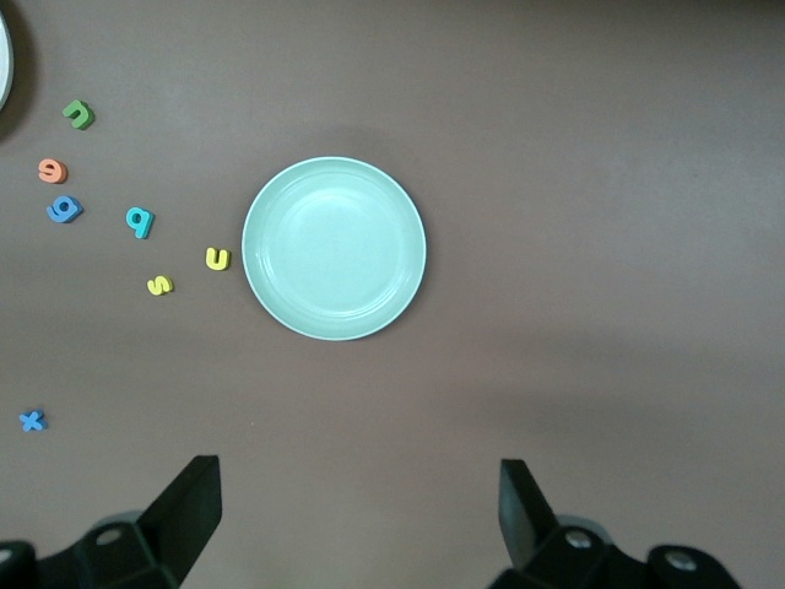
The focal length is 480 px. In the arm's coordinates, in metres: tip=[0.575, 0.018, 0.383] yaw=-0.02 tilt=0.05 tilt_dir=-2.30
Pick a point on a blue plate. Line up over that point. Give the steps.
Blue plate: pixel (334, 236)
Spot straight below the gripper: (393, 298)
Error right in the picture ≈ -0.065 m
Error up in the picture ≈ 0.070 m
Picture right, in the arm's axes = (cos(yaw), sin(yaw)) = (cos(-0.02), sin(-0.02)) = (1.000, -0.020)
Picture up, in the arm's axes = (-sin(yaw), cos(yaw)) = (0.020, 1.000)
Move = error right * picture right + error up * picture up = -0.065 * (1.000, -0.020) + 0.070 * (0.020, 1.000) = (-0.064, 0.071) m
Target = tip + move = (0.575, 0.018) + (-0.064, 0.071) = (0.511, 0.089) m
Distance to move = sqrt((-0.064)^2 + 0.071^2) = 0.096 m
Lined up before moving (within 0.02 m)? 0.096 >= 0.02, so no
